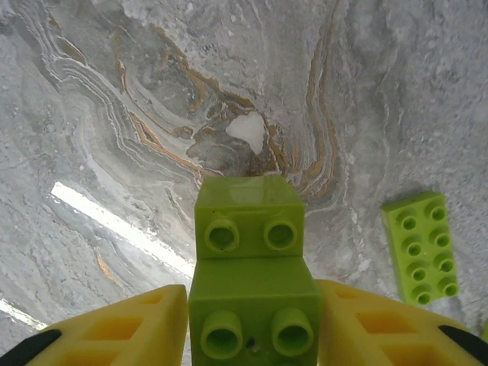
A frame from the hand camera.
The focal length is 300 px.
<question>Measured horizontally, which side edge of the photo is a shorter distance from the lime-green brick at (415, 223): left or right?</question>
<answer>Right.</answer>
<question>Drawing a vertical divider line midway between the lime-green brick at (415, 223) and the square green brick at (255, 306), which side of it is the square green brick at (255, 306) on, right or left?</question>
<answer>Left.</answer>
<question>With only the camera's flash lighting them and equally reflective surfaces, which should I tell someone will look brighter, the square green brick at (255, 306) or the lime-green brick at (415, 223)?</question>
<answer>The square green brick.</answer>
